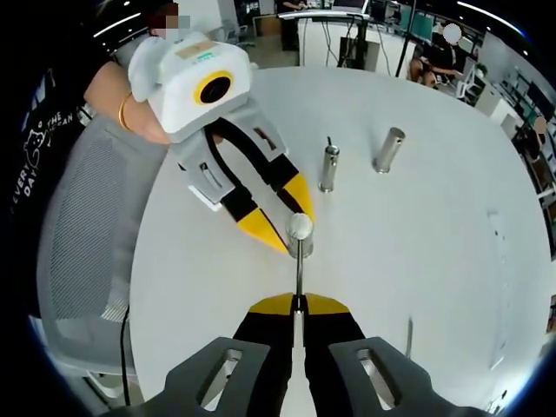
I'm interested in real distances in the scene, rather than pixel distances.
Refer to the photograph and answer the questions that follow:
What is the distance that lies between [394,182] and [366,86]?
0.277m

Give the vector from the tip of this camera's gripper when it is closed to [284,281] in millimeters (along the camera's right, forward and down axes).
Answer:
(-9, 46, 8)

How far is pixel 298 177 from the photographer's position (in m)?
0.153

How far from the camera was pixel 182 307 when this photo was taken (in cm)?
16.1

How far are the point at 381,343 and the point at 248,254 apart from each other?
0.517ft

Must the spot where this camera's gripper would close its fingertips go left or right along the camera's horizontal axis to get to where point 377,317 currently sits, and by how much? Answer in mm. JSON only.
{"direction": "right", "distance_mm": 84}

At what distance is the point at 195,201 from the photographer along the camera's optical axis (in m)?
0.217

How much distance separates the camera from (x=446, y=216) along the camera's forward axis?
18.5 centimetres

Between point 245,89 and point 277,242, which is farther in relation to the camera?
point 277,242

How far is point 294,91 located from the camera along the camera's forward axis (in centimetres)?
31.5

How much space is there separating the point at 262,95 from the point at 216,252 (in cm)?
31.0

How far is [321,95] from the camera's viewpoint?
30.3cm

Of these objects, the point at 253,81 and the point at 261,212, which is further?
the point at 253,81

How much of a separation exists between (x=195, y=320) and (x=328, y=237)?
0.174 m

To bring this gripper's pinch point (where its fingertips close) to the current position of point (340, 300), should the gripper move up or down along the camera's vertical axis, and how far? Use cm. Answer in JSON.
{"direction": "down", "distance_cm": 2.5}

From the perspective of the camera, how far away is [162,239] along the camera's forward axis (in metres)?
0.198

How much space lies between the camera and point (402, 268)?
0.166 m

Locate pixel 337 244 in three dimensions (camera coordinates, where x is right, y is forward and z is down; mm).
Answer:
(50, 184, 34)

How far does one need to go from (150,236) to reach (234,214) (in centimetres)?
16.8

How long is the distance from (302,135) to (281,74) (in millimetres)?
257

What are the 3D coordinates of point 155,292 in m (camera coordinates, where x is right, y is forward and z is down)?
(-0.167, 0.168, 0.101)

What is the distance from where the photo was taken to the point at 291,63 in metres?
1.963

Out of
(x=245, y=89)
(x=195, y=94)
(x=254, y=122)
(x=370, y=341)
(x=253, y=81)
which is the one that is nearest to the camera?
(x=370, y=341)

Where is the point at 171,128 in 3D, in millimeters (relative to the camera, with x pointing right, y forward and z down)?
(-78, 94, -55)

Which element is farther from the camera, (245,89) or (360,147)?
(360,147)

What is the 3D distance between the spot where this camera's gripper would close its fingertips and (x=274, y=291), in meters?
0.049

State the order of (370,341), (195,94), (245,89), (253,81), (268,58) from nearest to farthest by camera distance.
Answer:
(370,341) < (195,94) < (245,89) < (253,81) < (268,58)
